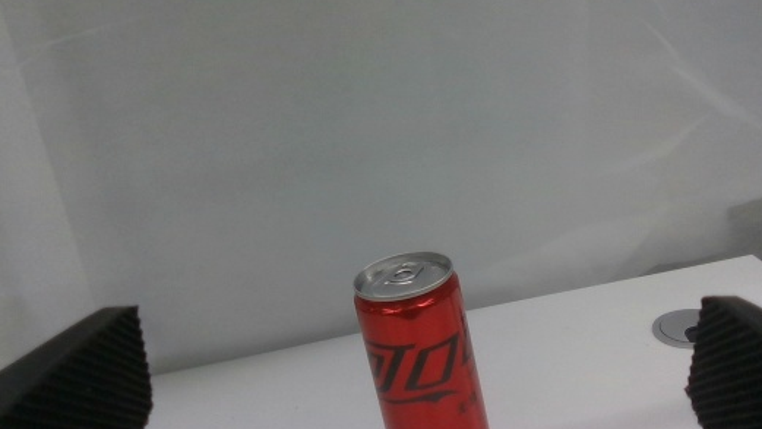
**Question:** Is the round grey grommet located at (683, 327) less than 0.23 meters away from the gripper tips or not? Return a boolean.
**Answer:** false

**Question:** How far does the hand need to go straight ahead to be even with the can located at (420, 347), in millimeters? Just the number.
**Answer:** 159

